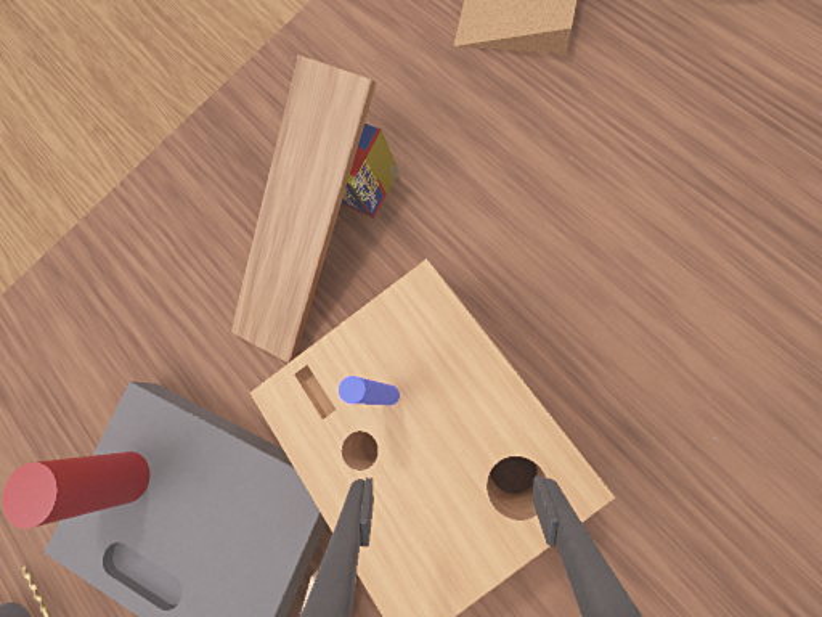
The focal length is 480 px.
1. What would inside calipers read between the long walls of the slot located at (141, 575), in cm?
1.8
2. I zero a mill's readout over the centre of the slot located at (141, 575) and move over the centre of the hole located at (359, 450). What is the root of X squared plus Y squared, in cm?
15.3
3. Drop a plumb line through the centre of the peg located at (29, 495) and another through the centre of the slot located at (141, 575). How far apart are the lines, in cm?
5.4
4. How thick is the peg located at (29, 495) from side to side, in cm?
2.9
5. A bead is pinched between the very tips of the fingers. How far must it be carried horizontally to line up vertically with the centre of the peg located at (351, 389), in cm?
4.5
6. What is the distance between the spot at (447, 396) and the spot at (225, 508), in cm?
14.7
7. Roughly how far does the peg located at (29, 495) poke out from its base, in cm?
6.1
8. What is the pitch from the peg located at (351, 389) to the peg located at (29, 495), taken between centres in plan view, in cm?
17.1
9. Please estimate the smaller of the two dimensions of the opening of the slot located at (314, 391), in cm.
0.8
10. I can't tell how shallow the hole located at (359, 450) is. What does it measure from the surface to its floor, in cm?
3.3
